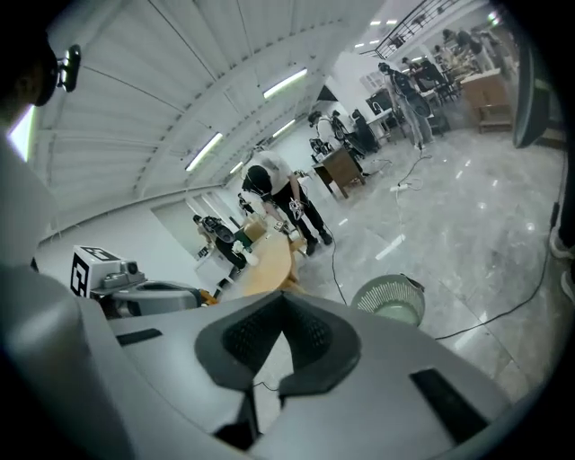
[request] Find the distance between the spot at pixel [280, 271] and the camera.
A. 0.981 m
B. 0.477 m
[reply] A. 0.981 m
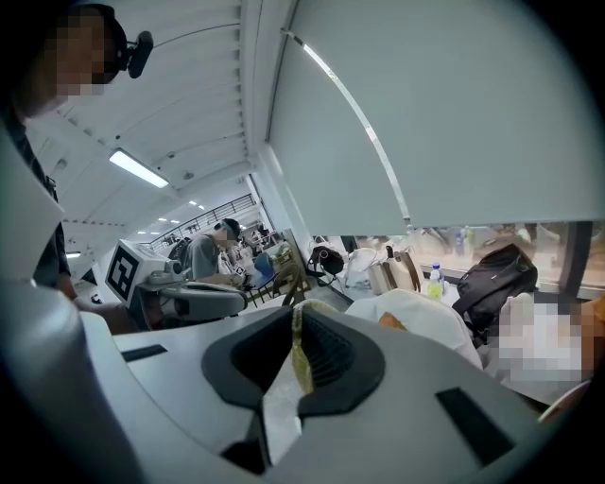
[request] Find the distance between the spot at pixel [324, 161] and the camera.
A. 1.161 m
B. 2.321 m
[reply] A. 1.161 m
